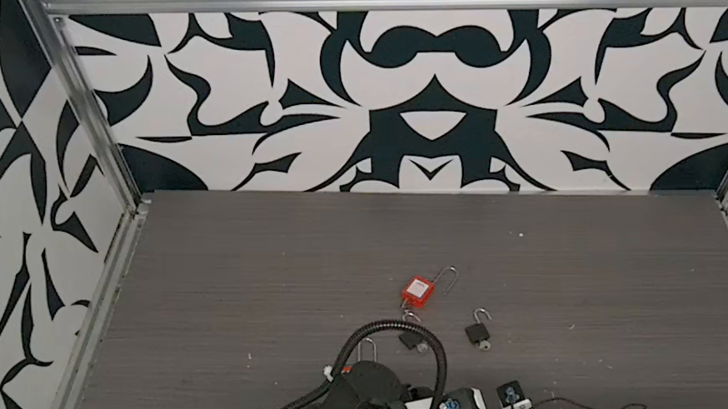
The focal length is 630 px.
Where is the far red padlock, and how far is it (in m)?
(416, 291), 1.077 m
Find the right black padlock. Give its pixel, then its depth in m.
(478, 332), 1.044 m
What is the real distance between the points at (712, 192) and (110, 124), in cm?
118.1
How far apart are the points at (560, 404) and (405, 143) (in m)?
0.591
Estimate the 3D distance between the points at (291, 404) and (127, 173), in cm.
79.4
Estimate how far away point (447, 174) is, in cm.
125.8
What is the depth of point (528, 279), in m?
1.136
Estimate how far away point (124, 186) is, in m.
1.240
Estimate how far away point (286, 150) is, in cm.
121.5
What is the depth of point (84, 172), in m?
1.131
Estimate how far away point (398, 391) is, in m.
0.636
